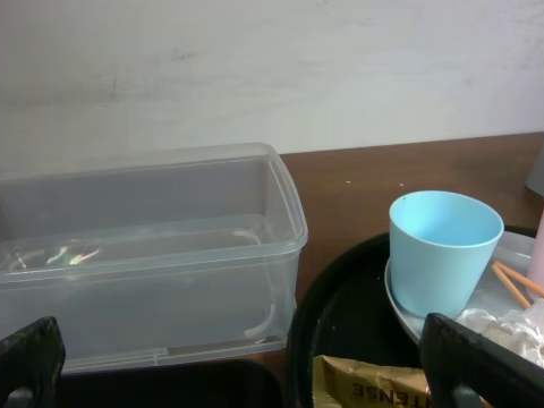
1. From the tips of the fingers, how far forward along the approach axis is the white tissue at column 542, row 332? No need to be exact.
4 inches
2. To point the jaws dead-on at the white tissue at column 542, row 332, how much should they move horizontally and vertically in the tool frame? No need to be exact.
Right: 7 inches and down: 4 inches
